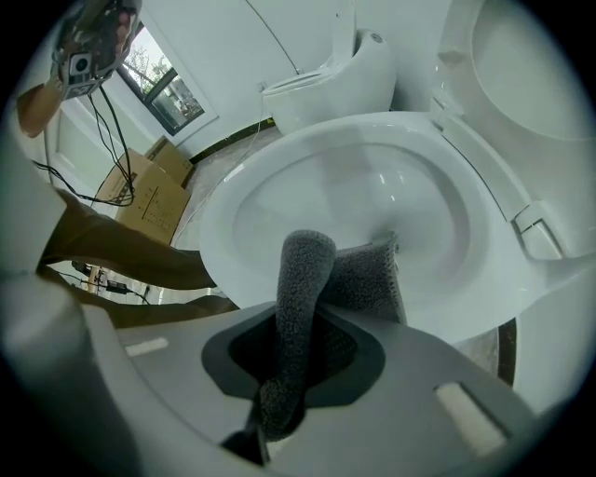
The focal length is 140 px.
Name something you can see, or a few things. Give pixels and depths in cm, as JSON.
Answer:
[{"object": "dark grey cloth", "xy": [301, 279], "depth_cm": 8.5}]

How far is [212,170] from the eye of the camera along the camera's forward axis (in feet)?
3.862

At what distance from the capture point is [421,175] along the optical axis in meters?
0.218

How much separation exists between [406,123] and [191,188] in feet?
5.316

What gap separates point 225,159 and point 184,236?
2.665 ft

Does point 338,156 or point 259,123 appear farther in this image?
point 259,123

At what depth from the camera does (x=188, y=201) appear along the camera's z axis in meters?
1.073

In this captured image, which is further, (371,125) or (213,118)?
(213,118)

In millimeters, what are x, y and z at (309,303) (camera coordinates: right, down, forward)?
(8, 44, 83)

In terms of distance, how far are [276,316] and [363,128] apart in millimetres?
309

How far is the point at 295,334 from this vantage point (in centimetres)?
7.9

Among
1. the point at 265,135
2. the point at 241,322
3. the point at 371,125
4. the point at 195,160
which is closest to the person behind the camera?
the point at 241,322

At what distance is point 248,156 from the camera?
3.537 ft

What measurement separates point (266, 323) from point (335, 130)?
0.969ft

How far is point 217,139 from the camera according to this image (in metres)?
1.280

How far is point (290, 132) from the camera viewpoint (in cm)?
65.8

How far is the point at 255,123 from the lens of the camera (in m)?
1.195

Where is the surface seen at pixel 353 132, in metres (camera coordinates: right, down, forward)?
(0.104, -0.186, 0.218)
